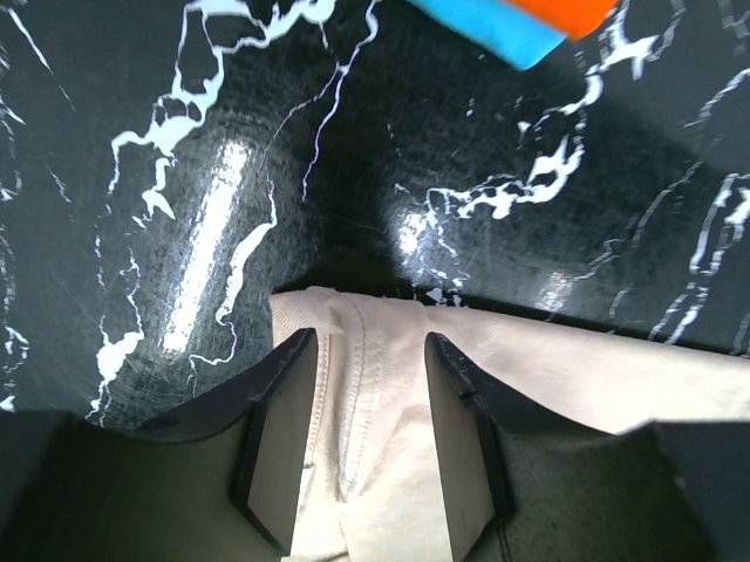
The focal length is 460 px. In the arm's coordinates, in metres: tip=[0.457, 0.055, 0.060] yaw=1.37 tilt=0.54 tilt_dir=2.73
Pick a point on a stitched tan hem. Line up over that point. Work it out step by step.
Stitched tan hem: at (352, 386)
Spot straight below the gripper: (365, 322)
Offset right in the picture ≈ -0.006 m
Offset up in the picture ≈ -0.026 m
Picture right, in the arm's axes = (cos(yaw), sin(yaw)) = (cos(1.37), sin(1.37)) = (0.199, 0.980)
Picture up, in the arm's axes = (-sin(yaw), cos(yaw)) = (-0.980, 0.199)
Move = offset right × picture right + offset up × picture up = -0.006 × (0.199, 0.980) + (-0.026) × (-0.980, 0.199) = (0.024, -0.011) m
Goal = tip + move = (0.457, 0.055) + (0.024, -0.011) = (0.481, 0.044) m
Distance to move = √(0.024² + (-0.011)²) = 0.026 m
Lined up to begin with (within 0.02 m)? 0.026 ≥ 0.02, so no
